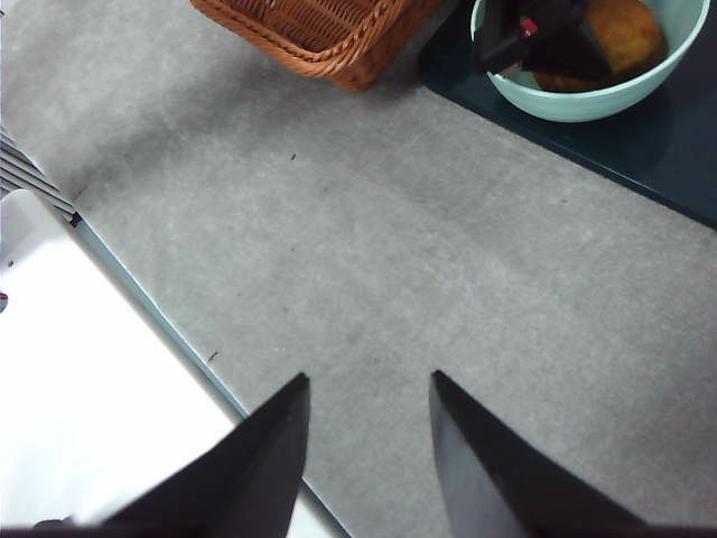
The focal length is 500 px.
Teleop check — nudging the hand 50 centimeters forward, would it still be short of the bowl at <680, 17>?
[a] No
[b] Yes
[a]
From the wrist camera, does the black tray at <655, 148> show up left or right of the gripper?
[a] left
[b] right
[b]
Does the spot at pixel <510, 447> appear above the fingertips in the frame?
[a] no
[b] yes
[a]
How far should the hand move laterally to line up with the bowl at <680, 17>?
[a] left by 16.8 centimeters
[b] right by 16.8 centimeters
[b]
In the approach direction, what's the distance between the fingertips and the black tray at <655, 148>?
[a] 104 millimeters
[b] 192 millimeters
[b]
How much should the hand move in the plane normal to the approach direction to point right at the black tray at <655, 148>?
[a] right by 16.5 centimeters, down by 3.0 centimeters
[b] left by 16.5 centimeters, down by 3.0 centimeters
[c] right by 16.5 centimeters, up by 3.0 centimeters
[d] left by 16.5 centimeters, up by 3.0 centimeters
[c]
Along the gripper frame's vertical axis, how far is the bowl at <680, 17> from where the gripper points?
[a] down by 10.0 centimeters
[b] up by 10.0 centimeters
[b]
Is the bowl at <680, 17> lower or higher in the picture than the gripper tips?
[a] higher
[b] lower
[a]
